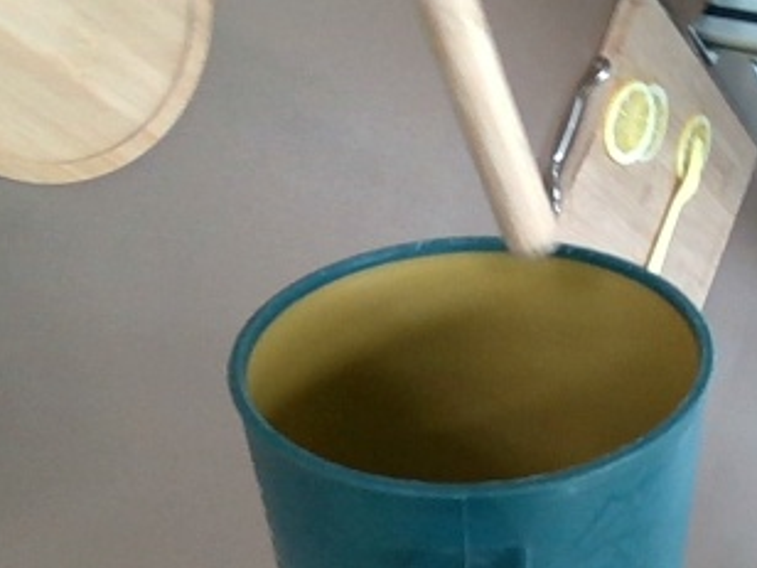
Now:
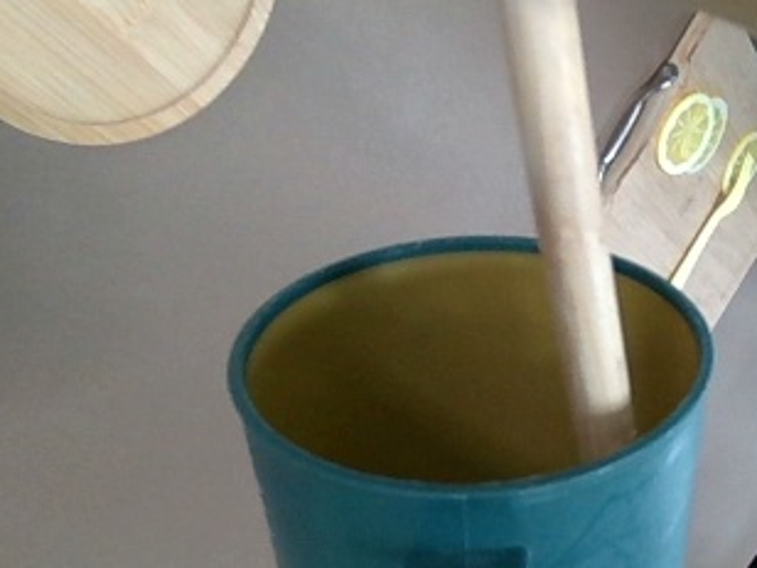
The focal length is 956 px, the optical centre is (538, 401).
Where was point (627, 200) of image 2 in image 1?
[586, 193]
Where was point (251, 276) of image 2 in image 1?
[234, 301]
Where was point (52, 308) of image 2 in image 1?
[49, 348]
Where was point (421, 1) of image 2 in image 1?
[350, 20]
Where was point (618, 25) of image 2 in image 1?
[544, 26]
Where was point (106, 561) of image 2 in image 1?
out of view
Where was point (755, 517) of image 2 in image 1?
out of view
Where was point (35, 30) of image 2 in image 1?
out of view
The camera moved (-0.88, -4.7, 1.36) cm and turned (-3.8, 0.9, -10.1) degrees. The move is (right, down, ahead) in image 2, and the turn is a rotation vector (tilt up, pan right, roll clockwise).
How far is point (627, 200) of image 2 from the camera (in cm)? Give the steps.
In image 1: (586, 193)
Lens distortion: small
With the camera's turn undone = (586, 193) rotated by (3.8, -0.9, 10.1) degrees = (614, 137)
Parallax in y = 137 - 200 = -63 px
Pixels from centre = 137 - 401 = -264 px
Depth = (focal length × move down - pixels from centre × move ahead) / parallax = (956 × (-4.7) - (-264) × 1.36) / (-63) = (-4493.2 - (-359.04)) / (-63) = -4134.16 / (-63) = 65.6 cm
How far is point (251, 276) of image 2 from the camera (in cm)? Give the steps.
In image 1: (234, 301)
Lens distortion: small
With the camera's turn undone = (234, 301) rotated by (3.8, -0.9, 10.1) degrees = (242, 182)
Parallax in y = 182 - 276 = -94 px
Pixels from centre = 182 - 401 = -219 px
Depth = (focal length × move down - pixels from centre × move ahead) / parallax = (956 × (-4.7) - (-219) × 1.36) / (-94) = (-4493.2 - (-297.84)) / (-94) = -4195.36 / (-94) = 44.6 cm
